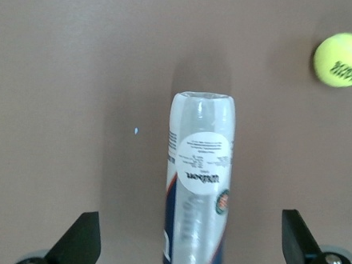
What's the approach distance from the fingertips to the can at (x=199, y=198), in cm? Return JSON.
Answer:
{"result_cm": 16.8}
